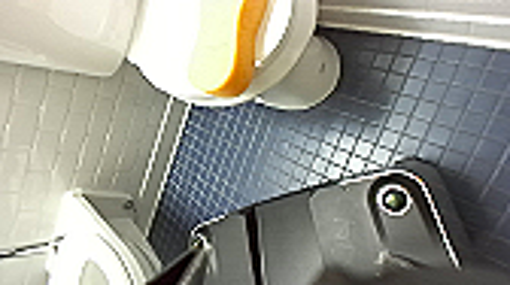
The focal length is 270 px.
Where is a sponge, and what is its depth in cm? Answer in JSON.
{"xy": [223, 65], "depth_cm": 46.1}
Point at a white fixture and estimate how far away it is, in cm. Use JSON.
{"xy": [77, 34], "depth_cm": 70.5}
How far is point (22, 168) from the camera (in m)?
0.895
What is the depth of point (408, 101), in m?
0.744
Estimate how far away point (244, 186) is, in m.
1.073
